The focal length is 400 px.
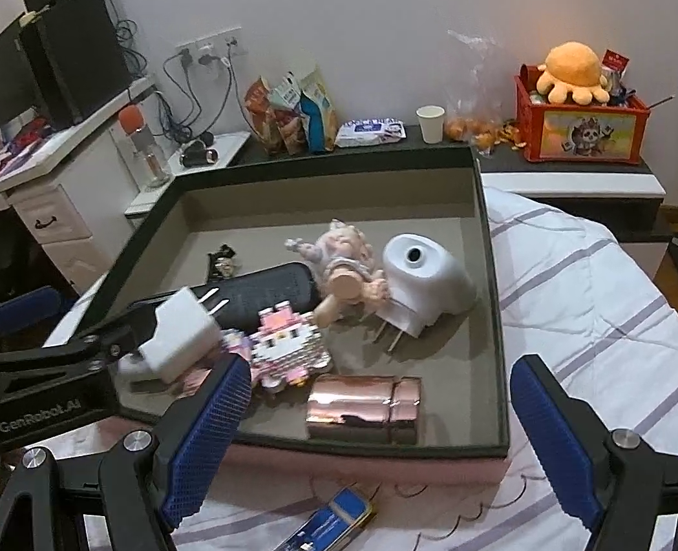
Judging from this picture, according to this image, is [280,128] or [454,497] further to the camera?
[280,128]

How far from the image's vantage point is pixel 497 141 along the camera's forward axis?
37.38 inches

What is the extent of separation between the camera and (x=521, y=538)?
0.489 feet

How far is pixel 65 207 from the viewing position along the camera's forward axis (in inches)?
34.31

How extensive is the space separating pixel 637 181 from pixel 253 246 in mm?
908

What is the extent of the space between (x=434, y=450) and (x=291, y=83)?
1.115 metres

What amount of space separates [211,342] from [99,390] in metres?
0.110

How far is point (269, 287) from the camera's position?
0.277 m

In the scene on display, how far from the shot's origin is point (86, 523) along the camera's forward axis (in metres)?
0.192

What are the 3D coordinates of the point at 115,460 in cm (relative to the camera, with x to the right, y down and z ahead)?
(-4.8, 3.9, 6.8)

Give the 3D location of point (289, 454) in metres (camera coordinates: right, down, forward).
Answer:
(-0.024, 0.083, 0.172)

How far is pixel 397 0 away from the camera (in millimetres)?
847

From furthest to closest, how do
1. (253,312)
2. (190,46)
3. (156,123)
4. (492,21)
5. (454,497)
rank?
(156,123)
(190,46)
(492,21)
(253,312)
(454,497)

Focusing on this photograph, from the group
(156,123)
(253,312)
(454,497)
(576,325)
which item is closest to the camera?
(454,497)

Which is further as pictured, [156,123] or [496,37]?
[156,123]

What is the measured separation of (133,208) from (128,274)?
2.990ft

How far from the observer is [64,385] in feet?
0.381

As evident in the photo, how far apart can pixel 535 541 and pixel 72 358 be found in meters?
0.221

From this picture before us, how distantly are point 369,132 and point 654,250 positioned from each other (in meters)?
0.850

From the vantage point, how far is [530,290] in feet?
0.818

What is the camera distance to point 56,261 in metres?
1.053

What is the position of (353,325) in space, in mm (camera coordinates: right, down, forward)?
(9, 33, 264)

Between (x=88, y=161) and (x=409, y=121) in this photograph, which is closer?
(x=88, y=161)
